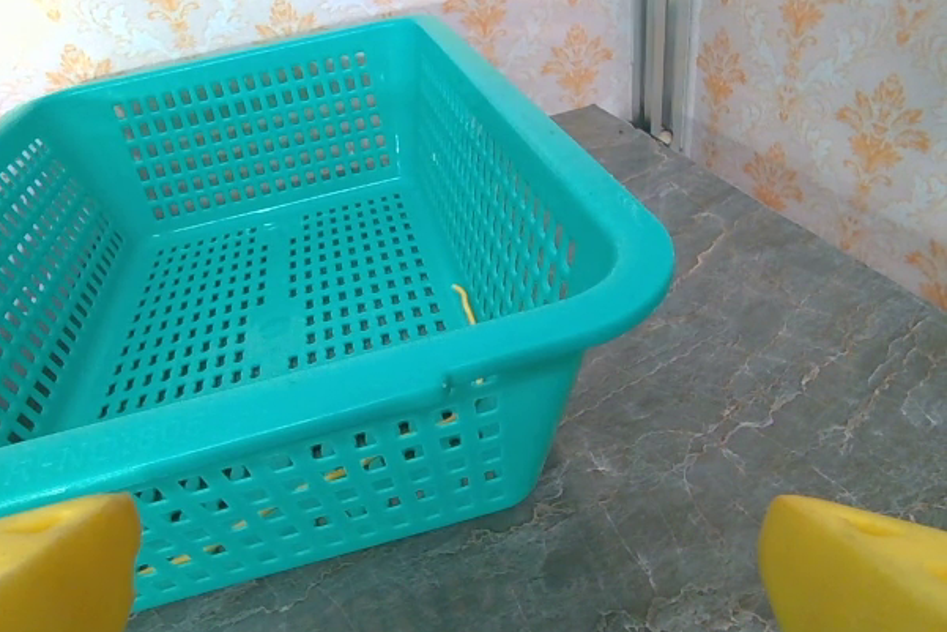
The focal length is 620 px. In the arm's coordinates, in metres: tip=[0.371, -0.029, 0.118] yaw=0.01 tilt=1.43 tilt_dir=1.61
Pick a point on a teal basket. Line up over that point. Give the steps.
Teal basket: pixel (202, 259)
Where the gripper would land: below the picture
Offset right in the picture ~ -0.174 m
Offset up in the picture ~ 0.276 m
Picture right, in the arm's axes = (cos(yaw), sin(yaw)) = (cos(0.01), sin(0.01)) = (1.000, 0.010)
Picture up, in the arm's axes = (-sin(yaw), cos(yaw)) = (-0.010, 1.000)
Move = offset right * picture right + offset up * picture up = -0.174 * (1.000, 0.010) + 0.276 * (-0.010, 1.000) = (-0.177, 0.274) m
Target = tip + move = (0.371, -0.029) + (-0.177, 0.274) = (0.194, 0.245) m
Length of the move = sqrt((-0.177)**2 + 0.274**2) = 0.326 m
Lined up before moving (within 0.02 m)? 0.326 >= 0.02, so no
